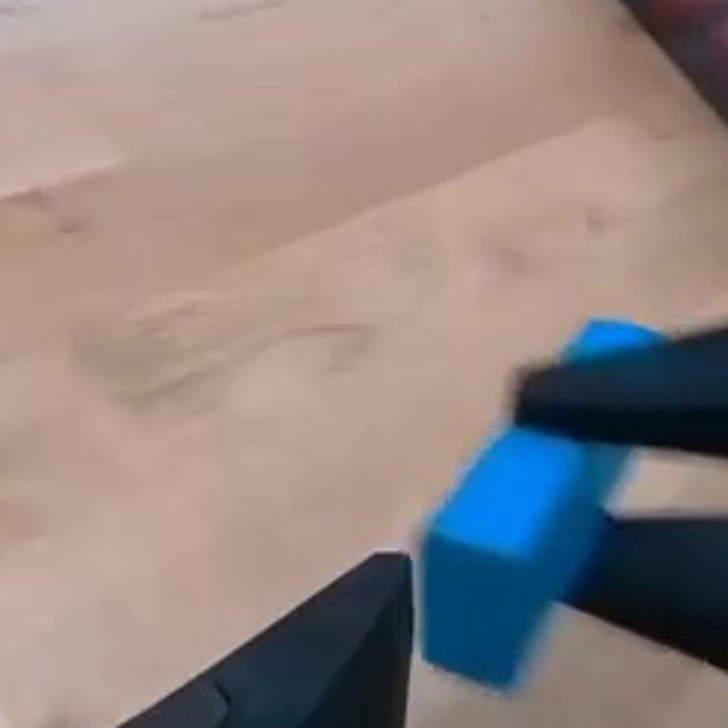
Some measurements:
[INFO] camera range to the blue bar block: 4.6 inches
[INFO] the blue bar block span: 1.4 inches
